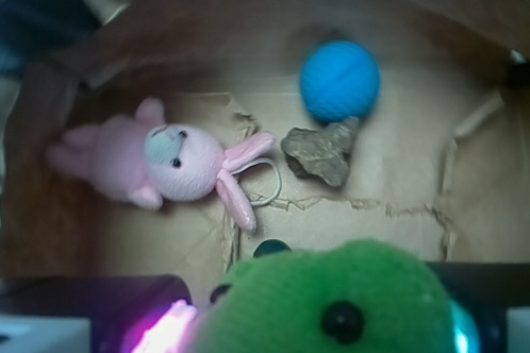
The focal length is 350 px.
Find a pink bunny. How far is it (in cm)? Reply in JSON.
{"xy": [139, 161], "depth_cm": 16.6}
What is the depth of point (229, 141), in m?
0.189
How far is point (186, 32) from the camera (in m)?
0.180
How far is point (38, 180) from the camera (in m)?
0.171
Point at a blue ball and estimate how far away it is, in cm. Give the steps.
Position in the image: (340, 73)
Endpoints: (300, 82), (379, 82)
Span in the image = 379 - 300 = 79 px
Physical span ≈ 3.8 cm
Distance = focal length * physical span / span in the image = 350 * 3.8 / 79 = 16.8 cm
